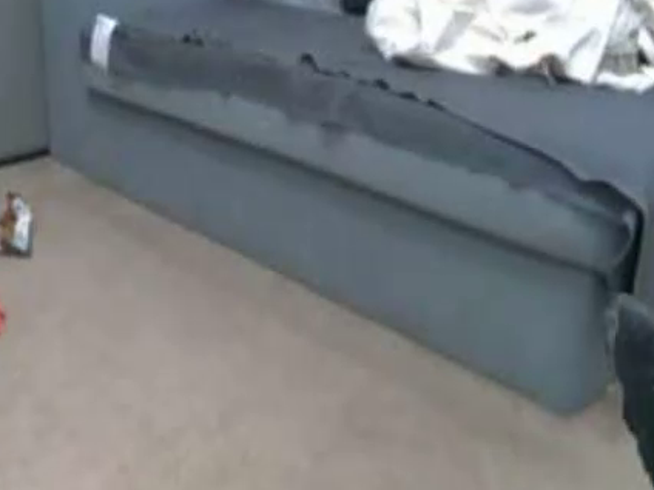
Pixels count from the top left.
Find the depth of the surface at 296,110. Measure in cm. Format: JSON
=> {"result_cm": 126.5}
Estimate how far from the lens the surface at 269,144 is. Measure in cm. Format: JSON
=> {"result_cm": 131.6}
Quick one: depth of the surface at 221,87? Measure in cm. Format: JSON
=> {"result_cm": 136.6}
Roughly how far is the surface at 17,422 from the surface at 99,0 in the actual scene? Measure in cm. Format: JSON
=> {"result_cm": 96.2}
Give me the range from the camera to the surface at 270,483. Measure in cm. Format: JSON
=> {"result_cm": 89.4}
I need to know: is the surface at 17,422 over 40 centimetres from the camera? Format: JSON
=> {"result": true}
